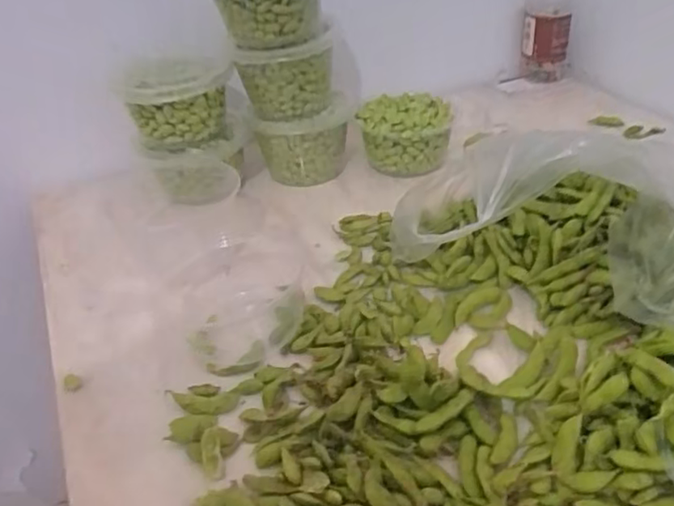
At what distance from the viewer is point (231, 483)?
370 millimetres

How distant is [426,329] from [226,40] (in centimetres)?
34.0

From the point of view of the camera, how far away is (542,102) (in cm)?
85.7

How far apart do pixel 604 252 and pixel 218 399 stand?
0.300 metres

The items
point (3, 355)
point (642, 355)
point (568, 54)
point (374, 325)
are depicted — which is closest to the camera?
point (642, 355)

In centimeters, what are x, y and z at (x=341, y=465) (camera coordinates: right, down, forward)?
(0.3, 12.5, 35.9)

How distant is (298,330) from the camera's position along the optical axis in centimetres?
46.8

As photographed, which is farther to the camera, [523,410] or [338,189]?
[338,189]

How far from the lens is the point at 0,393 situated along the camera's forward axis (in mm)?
1516

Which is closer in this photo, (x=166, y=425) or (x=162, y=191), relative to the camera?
(x=166, y=425)

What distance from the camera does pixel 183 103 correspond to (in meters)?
0.582

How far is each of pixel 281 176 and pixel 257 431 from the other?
0.338 m

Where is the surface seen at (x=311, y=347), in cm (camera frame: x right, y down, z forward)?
(-1.9, 6.9, 45.2)

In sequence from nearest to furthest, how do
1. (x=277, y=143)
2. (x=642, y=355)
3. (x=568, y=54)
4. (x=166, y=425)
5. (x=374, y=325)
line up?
(x=642, y=355) → (x=166, y=425) → (x=374, y=325) → (x=277, y=143) → (x=568, y=54)

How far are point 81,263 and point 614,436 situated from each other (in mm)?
478

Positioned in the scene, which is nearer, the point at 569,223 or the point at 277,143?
the point at 569,223

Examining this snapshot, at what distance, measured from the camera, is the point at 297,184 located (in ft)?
2.218

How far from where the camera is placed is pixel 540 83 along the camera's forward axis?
2.829ft

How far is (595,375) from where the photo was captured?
0.366m

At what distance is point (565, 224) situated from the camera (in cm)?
49.9

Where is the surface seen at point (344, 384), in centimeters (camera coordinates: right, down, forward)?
(0.5, 8.7, 40.5)

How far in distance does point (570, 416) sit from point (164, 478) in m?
0.247

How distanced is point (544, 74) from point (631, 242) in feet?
1.635
